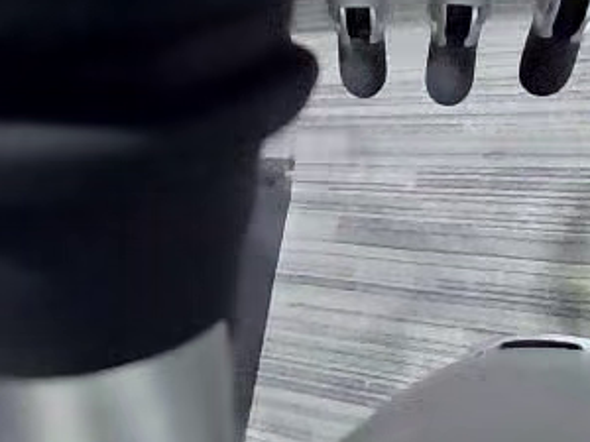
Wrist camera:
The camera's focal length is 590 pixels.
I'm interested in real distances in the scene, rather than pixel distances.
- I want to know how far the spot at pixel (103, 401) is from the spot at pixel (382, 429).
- Around 6.5 cm.
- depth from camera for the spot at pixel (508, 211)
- 57.5 cm from the camera.
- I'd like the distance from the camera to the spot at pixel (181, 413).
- I'd say 7.0 cm.
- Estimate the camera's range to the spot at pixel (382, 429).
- Looks like 11.4 cm.
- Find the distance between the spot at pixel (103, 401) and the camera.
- 6.6 cm or so.
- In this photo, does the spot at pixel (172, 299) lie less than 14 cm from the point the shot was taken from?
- Yes
